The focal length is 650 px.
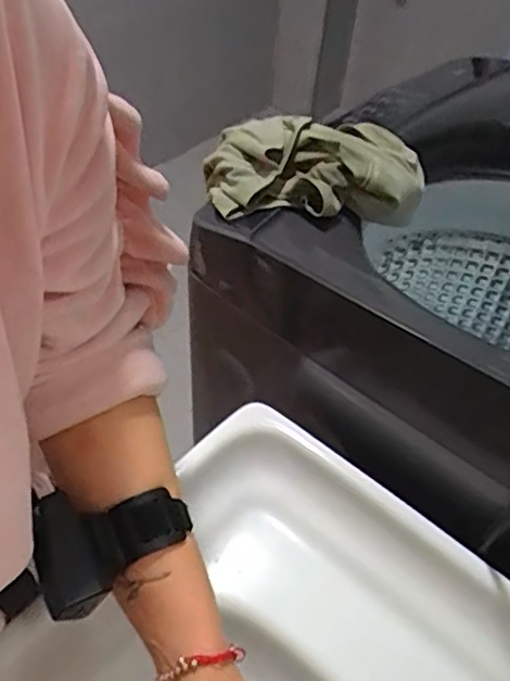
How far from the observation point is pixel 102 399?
0.39m

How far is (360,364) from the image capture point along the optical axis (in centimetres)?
64.2

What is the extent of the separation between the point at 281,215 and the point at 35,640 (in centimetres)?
43.3

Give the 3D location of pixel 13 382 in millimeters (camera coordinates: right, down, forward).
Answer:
(-112, 20, 295)

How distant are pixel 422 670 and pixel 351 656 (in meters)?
0.06

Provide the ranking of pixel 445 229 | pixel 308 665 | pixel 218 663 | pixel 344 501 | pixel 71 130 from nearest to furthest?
pixel 71 130
pixel 218 663
pixel 308 665
pixel 344 501
pixel 445 229

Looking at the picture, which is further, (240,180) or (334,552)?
(240,180)

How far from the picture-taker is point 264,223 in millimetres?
647

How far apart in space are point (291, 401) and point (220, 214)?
0.662 feet

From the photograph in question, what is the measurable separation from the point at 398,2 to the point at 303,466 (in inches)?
81.31

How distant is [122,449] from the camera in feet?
1.30

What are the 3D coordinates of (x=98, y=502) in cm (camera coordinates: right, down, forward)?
(-9.6, 9.9, 38.9)

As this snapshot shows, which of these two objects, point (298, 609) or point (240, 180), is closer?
point (298, 609)

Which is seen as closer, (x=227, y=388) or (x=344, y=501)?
(x=344, y=501)

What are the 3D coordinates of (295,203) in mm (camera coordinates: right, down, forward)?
(39, -133, 635)

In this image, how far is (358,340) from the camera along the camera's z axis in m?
0.64

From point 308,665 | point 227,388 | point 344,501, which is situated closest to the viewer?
point 308,665

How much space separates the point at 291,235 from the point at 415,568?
1.096 ft

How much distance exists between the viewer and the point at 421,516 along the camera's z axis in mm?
548

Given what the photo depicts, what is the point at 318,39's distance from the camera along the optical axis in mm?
2470

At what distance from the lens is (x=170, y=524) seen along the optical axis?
1.262 feet

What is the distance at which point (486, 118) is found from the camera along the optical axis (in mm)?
859

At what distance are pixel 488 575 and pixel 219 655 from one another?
268mm
